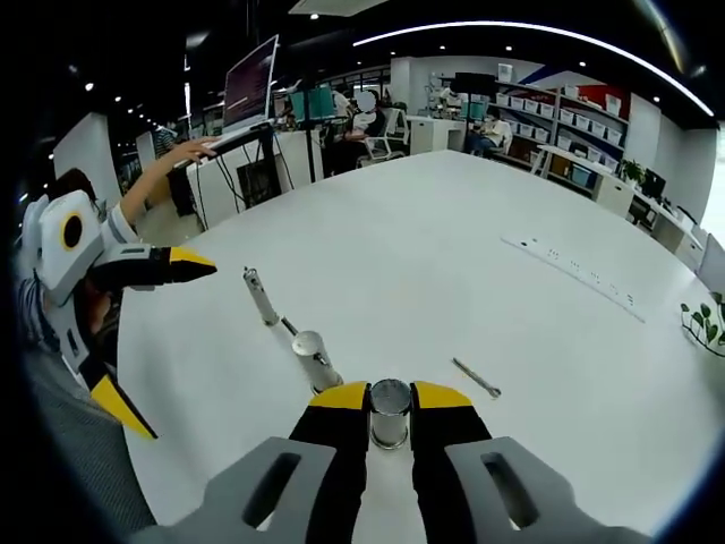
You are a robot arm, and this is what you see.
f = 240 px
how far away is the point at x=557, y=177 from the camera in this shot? 3145 millimetres
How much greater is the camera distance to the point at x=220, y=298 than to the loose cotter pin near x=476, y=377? 77 millimetres
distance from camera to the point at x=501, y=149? 3311 millimetres
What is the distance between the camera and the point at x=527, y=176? 672 millimetres
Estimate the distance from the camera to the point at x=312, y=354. 128 millimetres
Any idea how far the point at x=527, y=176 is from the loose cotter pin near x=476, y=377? 802 millimetres
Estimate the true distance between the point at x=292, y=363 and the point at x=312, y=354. 79 millimetres
